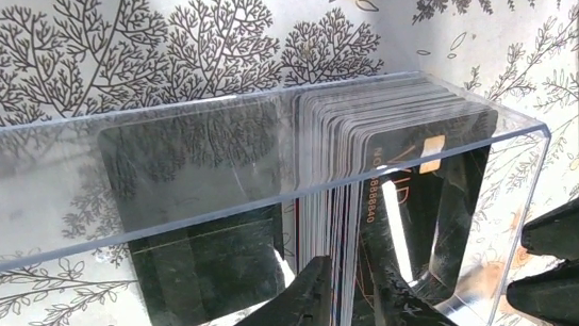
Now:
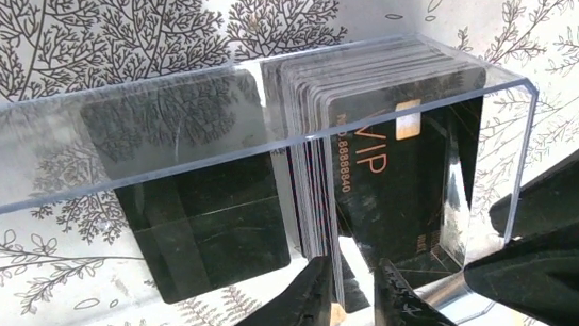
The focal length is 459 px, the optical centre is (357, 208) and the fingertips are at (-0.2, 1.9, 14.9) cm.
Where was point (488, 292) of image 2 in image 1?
[531, 308]
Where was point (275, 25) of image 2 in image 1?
[324, 54]
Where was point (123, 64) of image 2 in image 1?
[181, 84]
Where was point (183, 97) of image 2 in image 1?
[232, 118]
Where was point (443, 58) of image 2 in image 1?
[458, 98]
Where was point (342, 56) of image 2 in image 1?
[377, 88]
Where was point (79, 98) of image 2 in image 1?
[133, 116]
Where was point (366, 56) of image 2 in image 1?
[399, 90]
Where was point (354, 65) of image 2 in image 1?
[390, 98]
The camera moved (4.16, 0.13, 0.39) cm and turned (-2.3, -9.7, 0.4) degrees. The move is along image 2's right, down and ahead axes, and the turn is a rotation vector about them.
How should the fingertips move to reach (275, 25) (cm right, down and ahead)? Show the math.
Same point in image 1: (324, 54)
Lens distortion: small
Corrected for the turn = (324, 54) rotated by (2.3, 9.7, -0.4) degrees = (401, 33)
Parallax in x = 401 - 275 = 126 px
Pixels from centre = 401 - 357 = 44 px
Depth = (focal length * move right - pixels from centre * move ahead) / parallax = (459 * 4.16 - 44 * 0.39) / 126 = (1909.44 - 17.16) / 126 = 1892.28 / 126 = 15.0 cm
Right of the camera = (x - centre x) * depth / focal length = (275 - 357) * 15.0 / 459 = -2.7 cm
Down from the camera = (y - centre y) * depth / focal length = (25 - 208) * 15.0 / 459 = -6.0 cm
From the fingertips = (right, down, depth) - fingertips = (-2.7, -6.0, 15.0) - (-0.2, 1.9, 14.9) = (-2.5, -7.9, 0.1) cm
Would closing now pinch that exact spot? no
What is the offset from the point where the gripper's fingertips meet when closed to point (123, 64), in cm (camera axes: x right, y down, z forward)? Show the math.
Same point in image 1: (181, 84)
Lens distortion: small
Corrected for the turn = (181, 84) rotated by (2.3, 9.7, -0.4) degrees = (263, 71)
Parallax in x = 263 - 123 = 140 px
Pixels from centre = 263 - 357 = -94 px
Depth = (focal length * move right - pixels from centre * move ahead) / parallax = (459 * 4.16 - (-94) * 0.39) / 140 = (1909.44 - (-36.66)) / 140 = 1946.1 / 140 = 13.9 cm
Right of the camera = (x - centre x) * depth / focal length = (123 - 357) * 13.9 / 459 = -7.1 cm
Down from the camera = (y - centre y) * depth / focal length = (64 - 208) * 13.9 / 459 = -4.4 cm
From the fingertips = (right, down, depth) - fingertips = (-7.1, -4.4, 13.9) - (-0.2, 1.9, 14.9) = (-6.9, -6.3, -1.0) cm
Would closing now pinch that exact spot? no
